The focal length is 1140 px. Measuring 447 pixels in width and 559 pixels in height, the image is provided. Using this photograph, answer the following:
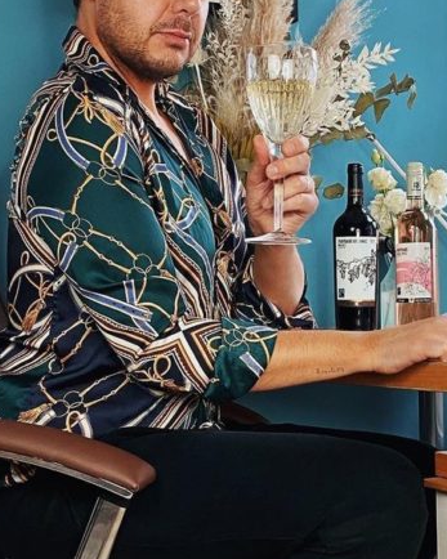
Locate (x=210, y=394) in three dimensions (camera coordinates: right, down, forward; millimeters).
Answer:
(-16, 142, 1402)

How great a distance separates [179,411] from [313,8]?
1202mm

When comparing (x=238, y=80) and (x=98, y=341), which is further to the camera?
(x=238, y=80)

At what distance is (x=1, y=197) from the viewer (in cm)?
212

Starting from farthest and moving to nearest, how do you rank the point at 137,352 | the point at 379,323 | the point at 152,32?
the point at 379,323 → the point at 152,32 → the point at 137,352

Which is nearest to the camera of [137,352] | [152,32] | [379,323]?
[137,352]

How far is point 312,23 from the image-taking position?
7.89 ft

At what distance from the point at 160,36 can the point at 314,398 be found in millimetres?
951

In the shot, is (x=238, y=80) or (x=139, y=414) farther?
(x=238, y=80)

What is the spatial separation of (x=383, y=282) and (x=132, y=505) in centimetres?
79

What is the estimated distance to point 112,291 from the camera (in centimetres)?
140

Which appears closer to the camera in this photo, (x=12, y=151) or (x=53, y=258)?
(x=53, y=258)

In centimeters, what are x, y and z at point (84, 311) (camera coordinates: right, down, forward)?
(-18, 4, 146)

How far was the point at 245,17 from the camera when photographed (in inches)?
82.4

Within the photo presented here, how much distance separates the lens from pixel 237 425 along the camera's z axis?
6.09ft

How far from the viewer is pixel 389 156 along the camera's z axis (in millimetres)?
2230

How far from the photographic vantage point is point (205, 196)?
71.2 inches

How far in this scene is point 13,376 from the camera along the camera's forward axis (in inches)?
60.2

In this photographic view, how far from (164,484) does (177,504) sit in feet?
0.10

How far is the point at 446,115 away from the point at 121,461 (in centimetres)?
152

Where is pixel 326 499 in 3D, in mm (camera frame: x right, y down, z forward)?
(120, 256, 1309)

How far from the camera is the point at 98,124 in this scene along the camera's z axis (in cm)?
151

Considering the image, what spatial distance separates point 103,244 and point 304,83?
42cm
